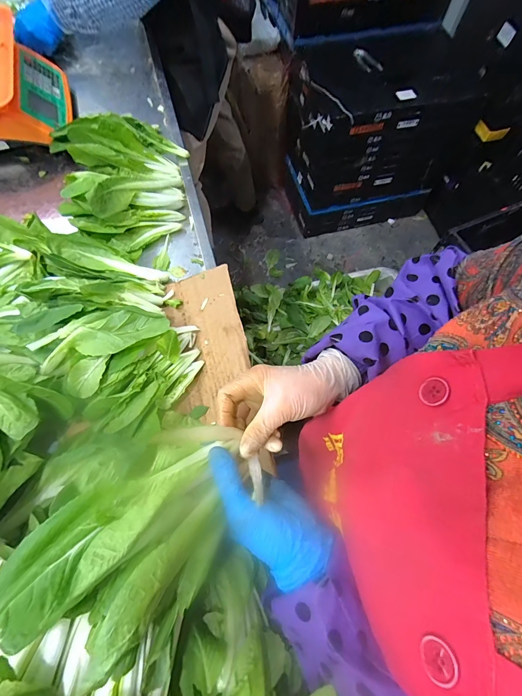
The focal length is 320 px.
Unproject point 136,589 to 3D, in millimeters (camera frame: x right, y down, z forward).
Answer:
(-80, 155, 208)

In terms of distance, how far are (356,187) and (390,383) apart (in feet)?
4.090

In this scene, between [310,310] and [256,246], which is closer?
[310,310]

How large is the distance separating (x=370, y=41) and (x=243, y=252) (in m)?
0.884

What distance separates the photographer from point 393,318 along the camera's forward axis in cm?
32.2

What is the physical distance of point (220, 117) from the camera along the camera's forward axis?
3.543 ft

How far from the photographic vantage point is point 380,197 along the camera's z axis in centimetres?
135.7

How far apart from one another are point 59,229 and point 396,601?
69.7 cm

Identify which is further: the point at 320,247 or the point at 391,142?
the point at 320,247

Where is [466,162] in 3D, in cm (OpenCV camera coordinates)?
(80.4, -72.5, 127.1)

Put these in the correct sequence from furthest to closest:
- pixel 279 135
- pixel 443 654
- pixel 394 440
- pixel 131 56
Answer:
pixel 279 135, pixel 131 56, pixel 394 440, pixel 443 654

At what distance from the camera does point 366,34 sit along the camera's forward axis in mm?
1145

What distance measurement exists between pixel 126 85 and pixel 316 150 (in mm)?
645

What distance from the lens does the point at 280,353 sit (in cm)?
99.9

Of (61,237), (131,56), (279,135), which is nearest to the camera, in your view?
(61,237)

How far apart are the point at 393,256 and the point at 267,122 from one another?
0.758m

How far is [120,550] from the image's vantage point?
0.722 ft

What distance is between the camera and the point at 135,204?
55.5cm

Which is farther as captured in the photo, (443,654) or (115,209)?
(115,209)

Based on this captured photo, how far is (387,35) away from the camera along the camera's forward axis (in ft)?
3.820

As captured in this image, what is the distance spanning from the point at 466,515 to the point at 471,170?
155.3 centimetres

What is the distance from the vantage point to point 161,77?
26.97 inches

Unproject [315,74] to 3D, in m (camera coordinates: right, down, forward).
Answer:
(0.192, -0.965, 1.143)
